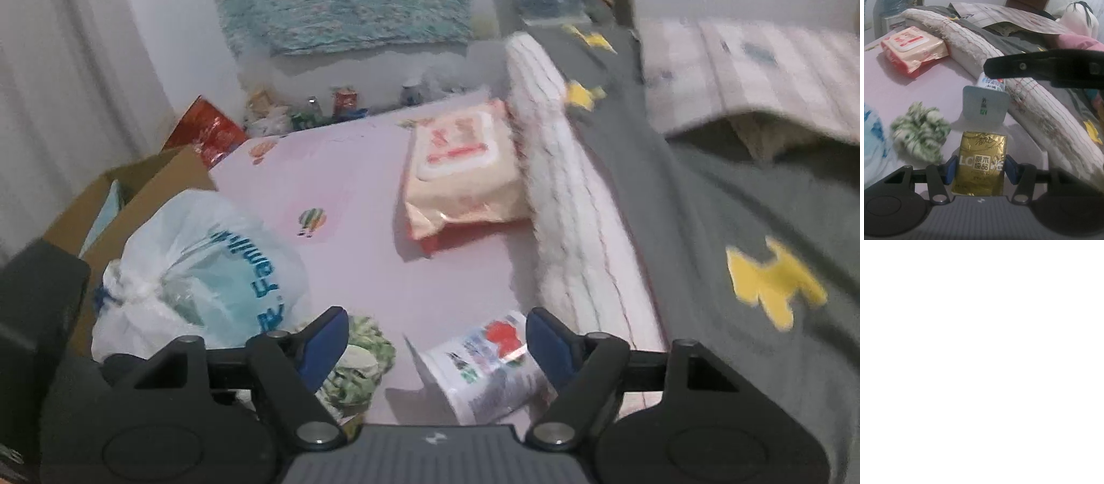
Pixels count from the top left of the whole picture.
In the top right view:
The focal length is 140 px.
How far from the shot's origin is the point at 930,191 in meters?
0.064

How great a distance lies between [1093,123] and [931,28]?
0.472 m

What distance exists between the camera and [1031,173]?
0.280 feet

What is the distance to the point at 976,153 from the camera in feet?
0.419

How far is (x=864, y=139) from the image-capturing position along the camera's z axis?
0.105 m

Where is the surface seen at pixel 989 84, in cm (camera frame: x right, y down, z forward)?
(0.8, -4.9, 18.7)

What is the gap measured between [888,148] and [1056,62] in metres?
0.185

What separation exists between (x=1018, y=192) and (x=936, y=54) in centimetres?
29.1

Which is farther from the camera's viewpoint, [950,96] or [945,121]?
[950,96]

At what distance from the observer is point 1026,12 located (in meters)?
0.623

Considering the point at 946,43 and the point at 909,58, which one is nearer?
the point at 909,58

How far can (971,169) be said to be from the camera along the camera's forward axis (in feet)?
0.397

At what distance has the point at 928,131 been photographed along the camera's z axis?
16.4cm

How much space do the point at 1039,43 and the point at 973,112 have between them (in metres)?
0.443

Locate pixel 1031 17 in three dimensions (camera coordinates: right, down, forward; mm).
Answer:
(252, -549, 553)

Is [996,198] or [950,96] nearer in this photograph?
[996,198]

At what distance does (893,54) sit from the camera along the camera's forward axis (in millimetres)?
225
